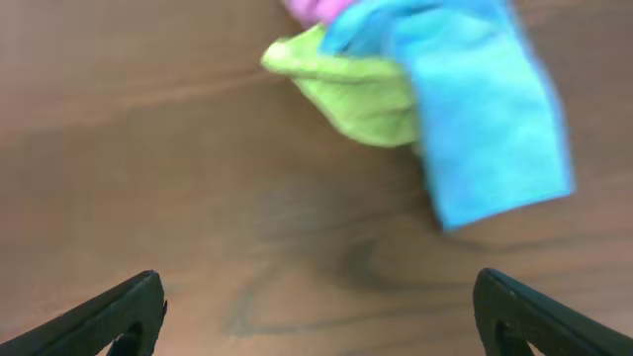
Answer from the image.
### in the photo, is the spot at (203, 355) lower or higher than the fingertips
lower

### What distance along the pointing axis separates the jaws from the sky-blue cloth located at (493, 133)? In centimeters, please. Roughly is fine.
approx. 17 centimeters

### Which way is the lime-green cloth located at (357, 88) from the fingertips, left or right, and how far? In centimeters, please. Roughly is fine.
right by 4 centimeters

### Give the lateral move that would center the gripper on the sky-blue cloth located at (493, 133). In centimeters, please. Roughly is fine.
right by 14 centimeters

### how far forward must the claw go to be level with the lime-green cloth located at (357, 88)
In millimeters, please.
approx. 208 millimeters

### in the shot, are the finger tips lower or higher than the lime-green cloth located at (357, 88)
lower

